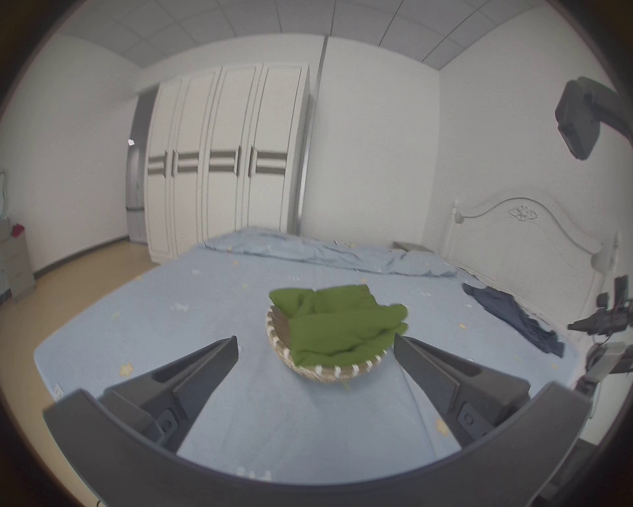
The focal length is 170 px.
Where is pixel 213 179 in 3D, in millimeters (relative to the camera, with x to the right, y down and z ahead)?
(-874, -639, 1258)

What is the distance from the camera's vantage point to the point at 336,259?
93.4 centimetres

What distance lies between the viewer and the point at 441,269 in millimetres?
964

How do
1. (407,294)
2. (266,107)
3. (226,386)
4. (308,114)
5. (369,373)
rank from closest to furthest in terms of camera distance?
(226,386)
(369,373)
(407,294)
(266,107)
(308,114)

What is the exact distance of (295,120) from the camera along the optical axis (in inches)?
44.87

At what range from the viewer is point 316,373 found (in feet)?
0.751

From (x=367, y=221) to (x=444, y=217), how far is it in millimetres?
857

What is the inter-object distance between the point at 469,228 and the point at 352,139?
4.792 ft

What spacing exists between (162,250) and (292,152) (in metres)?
1.667

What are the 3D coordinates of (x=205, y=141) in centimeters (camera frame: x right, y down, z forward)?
(-94.9, -96.7, 115.5)

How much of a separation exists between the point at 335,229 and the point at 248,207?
97.9 centimetres

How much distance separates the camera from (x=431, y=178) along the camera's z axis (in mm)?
1739

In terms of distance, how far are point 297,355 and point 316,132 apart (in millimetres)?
1996

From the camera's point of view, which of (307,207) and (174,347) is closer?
(174,347)

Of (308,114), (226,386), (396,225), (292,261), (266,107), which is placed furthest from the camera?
(396,225)

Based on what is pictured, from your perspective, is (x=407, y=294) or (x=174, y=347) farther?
(x=407, y=294)

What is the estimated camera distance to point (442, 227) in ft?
5.092

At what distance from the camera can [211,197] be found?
4.287 ft

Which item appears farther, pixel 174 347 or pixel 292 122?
pixel 292 122

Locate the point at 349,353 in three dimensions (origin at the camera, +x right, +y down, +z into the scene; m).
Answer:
(0.056, 0.165, 0.256)

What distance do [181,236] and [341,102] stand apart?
2.193 metres

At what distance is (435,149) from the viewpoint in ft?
5.323

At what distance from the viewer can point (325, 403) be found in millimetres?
238
